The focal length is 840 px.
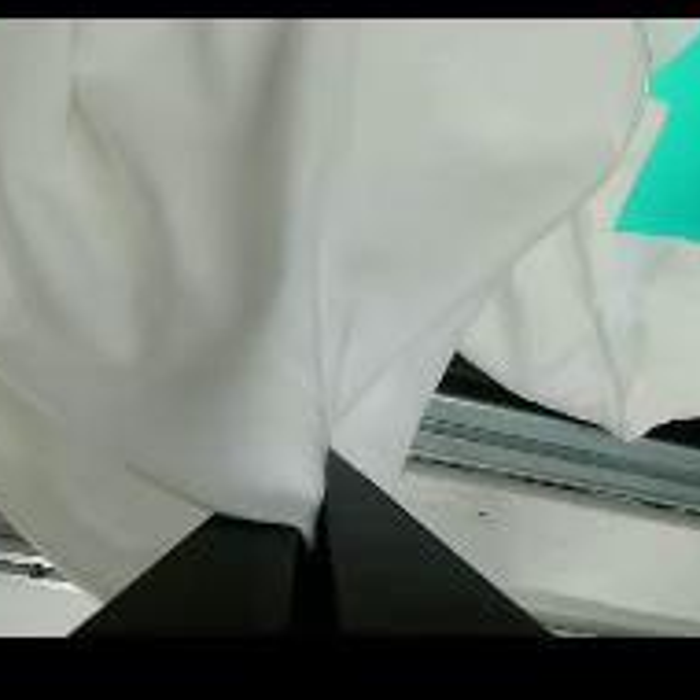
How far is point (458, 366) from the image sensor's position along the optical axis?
0.426m

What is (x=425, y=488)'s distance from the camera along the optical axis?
44.7cm

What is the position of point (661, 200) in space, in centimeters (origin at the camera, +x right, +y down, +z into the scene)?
(14.4, -6.9, 40.4)

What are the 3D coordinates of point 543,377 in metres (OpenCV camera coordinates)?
(0.094, 0.014, 0.416)

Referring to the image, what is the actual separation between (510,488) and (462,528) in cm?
3.4

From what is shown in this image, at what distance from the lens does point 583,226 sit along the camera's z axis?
0.398 m

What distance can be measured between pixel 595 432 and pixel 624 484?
39 millimetres

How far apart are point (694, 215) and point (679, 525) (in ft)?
0.586

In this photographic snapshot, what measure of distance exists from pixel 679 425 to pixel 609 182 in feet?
0.476

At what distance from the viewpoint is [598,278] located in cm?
40.7

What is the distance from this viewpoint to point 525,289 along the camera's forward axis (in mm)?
401

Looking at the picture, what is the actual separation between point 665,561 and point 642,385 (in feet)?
0.393

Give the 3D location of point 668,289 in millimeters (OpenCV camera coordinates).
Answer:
(155, -29, 422)

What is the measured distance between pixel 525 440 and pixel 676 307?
0.099 meters

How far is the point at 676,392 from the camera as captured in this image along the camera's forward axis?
0.444 m

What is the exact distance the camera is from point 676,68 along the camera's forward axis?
1.254ft

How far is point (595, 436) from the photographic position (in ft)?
1.488

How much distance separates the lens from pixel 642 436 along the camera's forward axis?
46.0 cm
